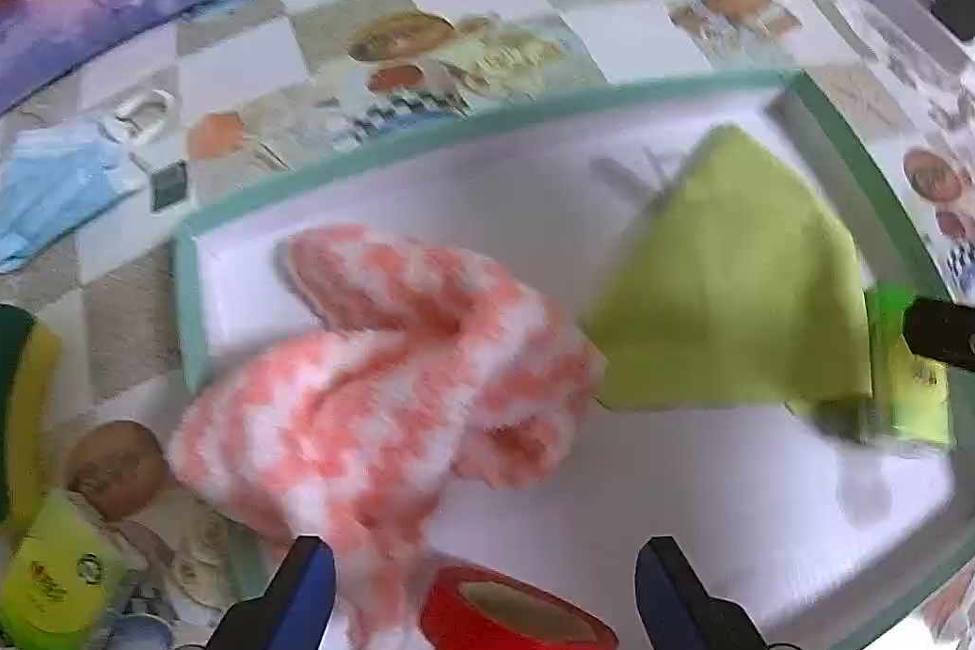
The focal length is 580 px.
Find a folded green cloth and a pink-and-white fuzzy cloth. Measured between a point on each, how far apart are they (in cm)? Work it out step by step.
Folded green cloth: pixel (739, 290), depth ≈ 20.3 cm
Pink-and-white fuzzy cloth: pixel (381, 403), depth ≈ 15.4 cm
Difference in the image plane ≈ 13.3 cm
Depth difference = 20.3 - 15.4 = 4.9 cm
Straight-line distance = √(difference in the image plane² + depth difference²) = √(13.3² + 4.9²) = 14.2 cm
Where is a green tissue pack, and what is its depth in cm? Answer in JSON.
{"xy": [908, 384], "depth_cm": 17.8}
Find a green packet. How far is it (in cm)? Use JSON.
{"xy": [56, 591], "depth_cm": 15.8}
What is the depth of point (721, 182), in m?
0.215
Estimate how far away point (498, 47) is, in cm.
24.6
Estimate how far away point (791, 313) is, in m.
0.199
